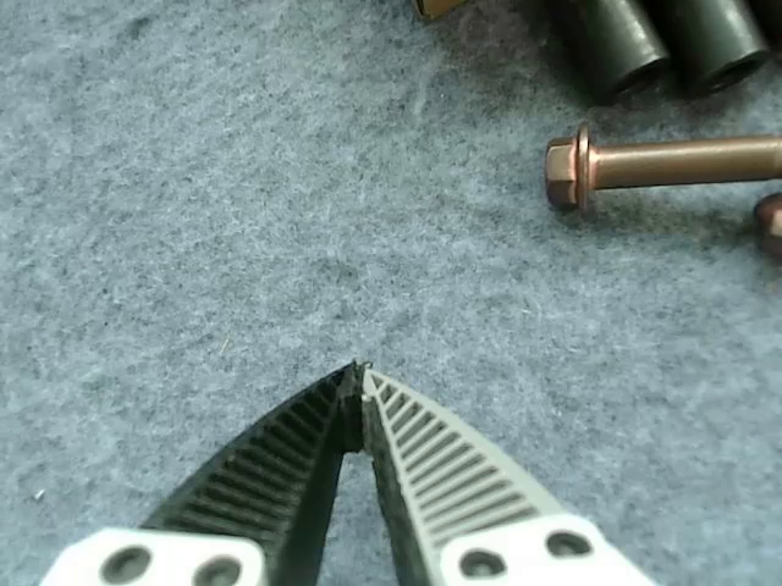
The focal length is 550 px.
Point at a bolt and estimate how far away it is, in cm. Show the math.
Pixel: (770, 206)
Edge pixels: (767, 197), (767, 252)
Apparent size = 252 − 197 = 55 px
Actual size ≈ 1.3 cm
Distance from the camera = focal length × actual size ÷ apparent size = 550 × 1.3 ÷ 55 = 13.0 cm
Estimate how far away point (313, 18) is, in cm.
15.4
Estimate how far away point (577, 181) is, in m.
0.124
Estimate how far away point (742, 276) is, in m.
0.128
